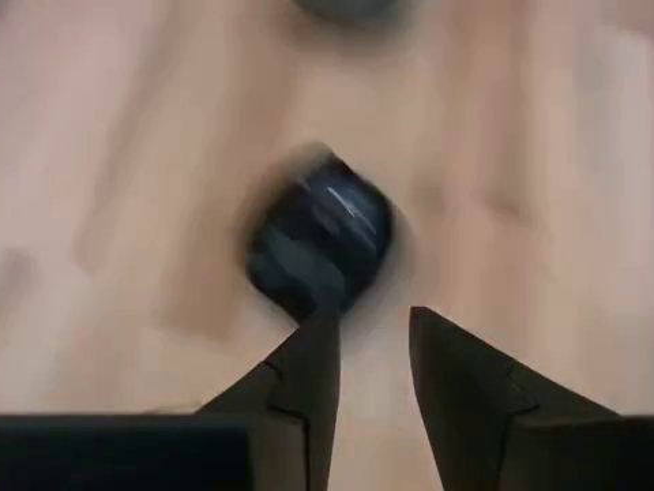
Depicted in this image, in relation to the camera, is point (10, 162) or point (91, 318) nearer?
point (91, 318)

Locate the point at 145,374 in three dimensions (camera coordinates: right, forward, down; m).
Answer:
(-0.096, 0.233, 0.068)

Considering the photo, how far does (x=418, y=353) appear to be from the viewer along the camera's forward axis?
9.6 cm

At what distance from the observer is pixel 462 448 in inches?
2.90

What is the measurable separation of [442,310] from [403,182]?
0.085 metres

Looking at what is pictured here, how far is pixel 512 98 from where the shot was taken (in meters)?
0.315

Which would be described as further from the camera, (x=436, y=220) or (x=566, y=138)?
(x=566, y=138)

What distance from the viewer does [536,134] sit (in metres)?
0.306

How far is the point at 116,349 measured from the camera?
0.773 feet

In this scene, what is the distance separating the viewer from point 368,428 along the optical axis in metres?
0.234

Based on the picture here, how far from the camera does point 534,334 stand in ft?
0.849

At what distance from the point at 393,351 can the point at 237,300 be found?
92mm

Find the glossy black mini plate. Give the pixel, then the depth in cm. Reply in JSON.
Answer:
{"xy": [320, 253], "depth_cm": 24.0}

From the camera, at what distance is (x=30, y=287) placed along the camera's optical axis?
242 mm

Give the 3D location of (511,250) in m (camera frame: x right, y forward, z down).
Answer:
(0.115, 0.275, 0.003)

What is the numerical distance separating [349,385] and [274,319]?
0.055m

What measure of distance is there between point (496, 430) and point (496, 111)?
292 mm

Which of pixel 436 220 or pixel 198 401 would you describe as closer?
pixel 198 401
